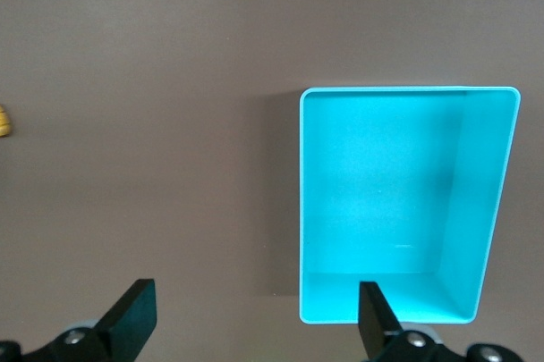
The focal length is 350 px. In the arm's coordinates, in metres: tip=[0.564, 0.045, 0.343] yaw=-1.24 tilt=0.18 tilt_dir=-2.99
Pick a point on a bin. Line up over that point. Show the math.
Bin: at (496, 198)
Spot straight below the gripper: (280, 134)
Error right in the picture ≈ 0.264 m
Error up in the picture ≈ -0.061 m
Picture right, in the arm's axes = (cos(yaw), sin(yaw)) = (cos(-1.24), sin(-1.24)) = (0.325, -0.946)
Picture up, in the arm's axes = (-sin(yaw), cos(yaw)) = (0.946, 0.325)
Move = error right × picture right + error up × picture up = 0.264 × (0.325, -0.946) + (-0.061) × (0.946, 0.325) = (0.028, -0.270) m
New position = tip + move = (0.564, 0.045) + (0.028, -0.270) = (0.592, -0.225) m
Length of the move = √(0.028² + (-0.270)²) = 0.271 m
Already lined up (within 0.02 m)? 0.271 ≥ 0.02, so no
